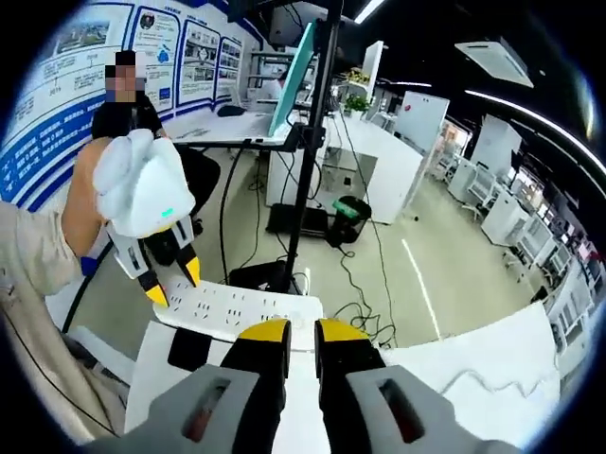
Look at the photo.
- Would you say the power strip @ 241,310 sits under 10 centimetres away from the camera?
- no
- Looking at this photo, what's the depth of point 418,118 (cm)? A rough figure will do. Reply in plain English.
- Point 418,118 lies at roughly 160 centimetres from the camera.
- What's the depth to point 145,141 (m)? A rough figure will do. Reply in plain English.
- From the lens, point 145,141 is about 0.08 metres away.
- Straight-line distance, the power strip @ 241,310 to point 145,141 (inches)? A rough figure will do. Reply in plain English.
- The 3D distance between the power strip @ 241,310 and point 145,141 comes to 8 inches.
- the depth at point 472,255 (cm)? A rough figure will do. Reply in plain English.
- Point 472,255 has a depth from the camera of 166 centimetres.
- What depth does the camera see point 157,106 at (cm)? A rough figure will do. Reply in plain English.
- The camera sees point 157,106 at a depth of 119 centimetres.
